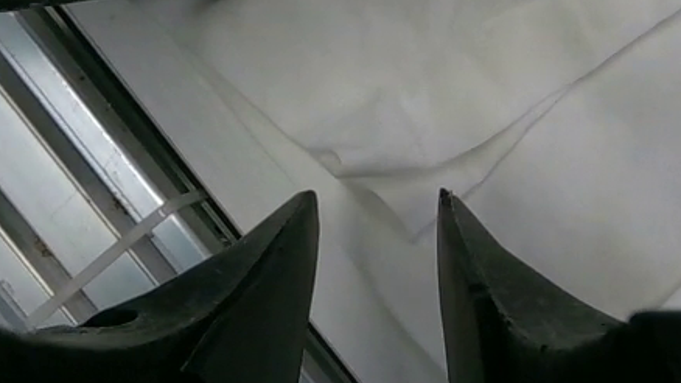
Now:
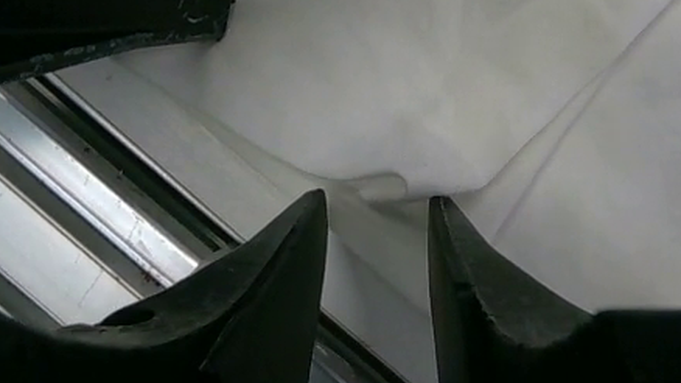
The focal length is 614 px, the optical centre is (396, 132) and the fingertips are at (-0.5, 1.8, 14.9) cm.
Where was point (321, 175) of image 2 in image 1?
[299, 139]
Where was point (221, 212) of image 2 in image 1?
[195, 157]
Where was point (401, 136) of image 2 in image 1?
[379, 112]
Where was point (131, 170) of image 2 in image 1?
[119, 104]
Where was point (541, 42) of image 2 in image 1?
[524, 44]
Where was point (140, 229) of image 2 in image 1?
[117, 161]
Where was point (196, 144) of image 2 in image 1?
[186, 88]
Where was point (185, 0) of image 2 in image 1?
out of view
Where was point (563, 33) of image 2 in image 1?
[546, 39]
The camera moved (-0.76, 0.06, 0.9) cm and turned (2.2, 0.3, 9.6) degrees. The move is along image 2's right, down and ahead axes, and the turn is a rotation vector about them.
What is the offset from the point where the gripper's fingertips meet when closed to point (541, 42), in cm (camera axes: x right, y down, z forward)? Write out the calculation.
In image 1: (524, 44)
Lens distortion: small
Without the rotation = (524, 44) rotated by (-2.2, -0.3, -9.6) degrees = (506, 48)
Disparity in x = 506 − 541 = -35 px
Pixels from centre = 506 − 396 = 110 px
Depth = (focal length × move right − pixels from centre × move ahead) ÷ disparity = (614 × (-0.76) − 110 × 0.9) ÷ (-35) = (-466.64 − 99) ÷ (-35) = -565.64 ÷ (-35) = 16.2 cm
Right of the camera = (x − centre x) × depth ÷ focal length = (541 − 396) × 16.2 ÷ 614 = 3.8 cm
Down from the camera = (y − centre y) × depth ÷ focal length = (42 − 132) × 16.2 ÷ 614 = -2.4 cm
Offset = (right, down, depth) − fingertips = (3.8, -2.4, 16.2) − (-0.5, 1.8, 14.9) = (4.3, -4.2, 1.3) cm
Is that point where the fingertips would close? no
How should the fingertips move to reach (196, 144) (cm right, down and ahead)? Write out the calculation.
In image 1: (186, 88)
Lens distortion: small, but the shift is too small to rely on once the turn is undone
Depth by eye ≈ 16.5 cm
Right of the camera = (x − centre x) × depth ÷ focal length = (196 − 396) × 16.5 ÷ 614 = -5.4 cm
Down from the camera = (y − centre y) × depth ÷ focal length = (144 − 132) × 16.5 ÷ 614 = 0.3 cm
Offset = (right, down, depth) − fingertips = (-5.4, 0.3, 16.5) − (-0.5, 1.8, 14.9) = (-4.9, -1.5, 1.6) cm
Is that point where the fingertips would close? no
